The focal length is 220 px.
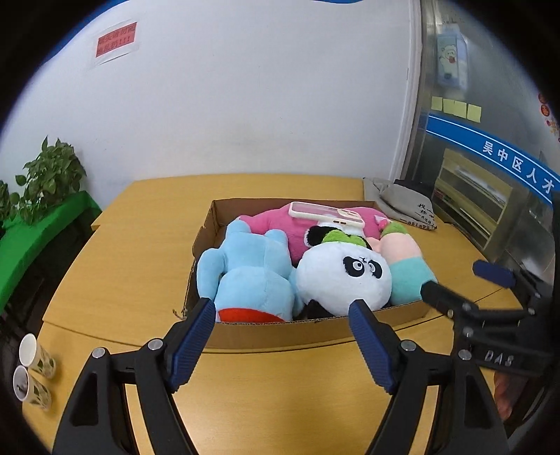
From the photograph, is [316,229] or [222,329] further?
[316,229]

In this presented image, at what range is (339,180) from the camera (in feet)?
3.075

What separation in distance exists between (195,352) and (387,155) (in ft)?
3.758

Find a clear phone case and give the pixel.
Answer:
(326, 212)

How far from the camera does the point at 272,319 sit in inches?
10.85

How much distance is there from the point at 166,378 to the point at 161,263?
432 mm

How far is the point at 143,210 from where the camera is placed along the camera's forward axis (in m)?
0.620

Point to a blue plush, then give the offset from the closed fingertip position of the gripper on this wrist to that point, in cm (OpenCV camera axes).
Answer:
[252,273], offset (-3.9, 0.9, 16.8)

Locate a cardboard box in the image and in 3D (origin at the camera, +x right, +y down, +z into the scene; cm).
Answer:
(280, 334), at (-0.1, 13.0, 28.4)

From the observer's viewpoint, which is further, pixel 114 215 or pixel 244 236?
pixel 114 215

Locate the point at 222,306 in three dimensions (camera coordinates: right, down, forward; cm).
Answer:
(-7.8, 8.6, 27.3)

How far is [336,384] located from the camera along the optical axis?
26.4 cm

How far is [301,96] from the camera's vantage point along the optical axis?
0.737m

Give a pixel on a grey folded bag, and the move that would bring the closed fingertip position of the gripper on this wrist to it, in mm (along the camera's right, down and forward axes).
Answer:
[406, 207], offset (469, -166, 569)

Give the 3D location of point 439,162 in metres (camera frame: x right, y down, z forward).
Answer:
(0.766, -0.386, 0.782)

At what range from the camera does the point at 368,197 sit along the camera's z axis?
2.411 feet

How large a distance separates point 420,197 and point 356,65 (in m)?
0.639

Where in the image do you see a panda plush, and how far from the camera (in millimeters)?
(345,277), 289 millimeters

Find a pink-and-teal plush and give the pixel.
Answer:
(406,259)

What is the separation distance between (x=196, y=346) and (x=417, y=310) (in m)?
0.382

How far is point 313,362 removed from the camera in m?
0.296

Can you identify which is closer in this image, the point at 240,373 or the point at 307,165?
the point at 240,373

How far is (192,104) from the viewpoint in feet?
2.256
